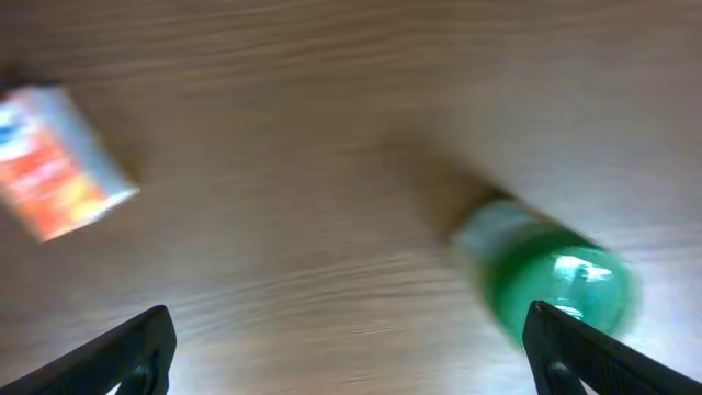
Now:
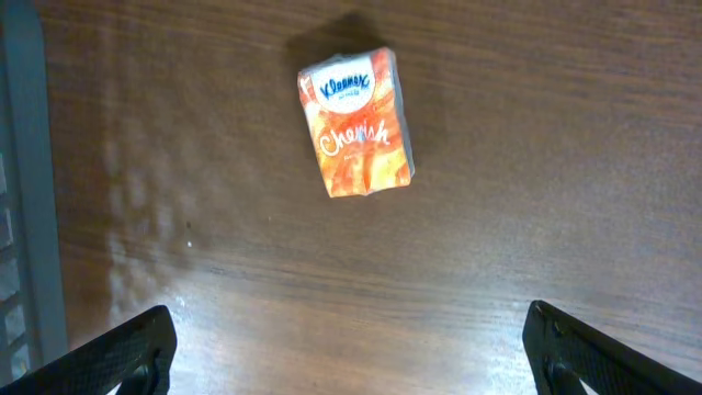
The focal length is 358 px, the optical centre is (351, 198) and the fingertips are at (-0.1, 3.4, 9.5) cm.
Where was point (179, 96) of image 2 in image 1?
out of view
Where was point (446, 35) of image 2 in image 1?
[97, 59]
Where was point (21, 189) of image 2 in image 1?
out of view
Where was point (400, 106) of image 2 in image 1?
[77, 134]
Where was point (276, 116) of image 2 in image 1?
out of view
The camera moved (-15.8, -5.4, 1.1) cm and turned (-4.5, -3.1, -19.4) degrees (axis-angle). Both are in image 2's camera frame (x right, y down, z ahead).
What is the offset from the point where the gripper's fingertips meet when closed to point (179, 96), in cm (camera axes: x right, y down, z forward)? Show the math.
In image 1: out of view, so can't triangulate
Depth by eye ≈ 22.9 cm
Right of the camera = (x - centre x) * depth / focal length = (179 - 351) * 22.9 / 358 = -11.0 cm
Down from the camera = (y - centre y) * depth / focal length = (96 - 198) * 22.9 / 358 = -6.5 cm
Offset = (right, down, depth) - fingertips = (-11.0, -6.5, 22.9) - (-0.1, 3.4, 9.5) = (-10.9, -9.9, 13.4) cm
If I closed now, would that point be between the fingertips? no
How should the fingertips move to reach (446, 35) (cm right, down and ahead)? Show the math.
In image 1: (97, 59)
Lens distortion: small
Corrected for the turn = (97, 59) rotated by (4.5, 3.1, 19.4) degrees = (180, -44)
Shift in x = 180 - 446 = -266 px
Pixels from centre = 180 - 351 = -171 px
Depth = (focal length * move right - pixels from centre * move ahead) / shift = (358 * (-15.8) - (-171) * 1.1) / (-266) = (-5656.4 - (-188.1)) / (-266) = -5468.3 / (-266) = 20.6 cm
Right of the camera = (x - centre x) * depth / focal length = (446 - 351) * 20.6 / 358 = 5.5 cm
Down from the camera = (y - centre y) * depth / focal length = (35 - 198) * 20.6 / 358 = -9.4 cm
Offset = (right, down, depth) - fingertips = (5.5, -9.4, 20.6) - (-0.1, 3.4, 9.5) = (5.6, -12.8, 11.1) cm
If I closed now, would that point be between the fingertips? no
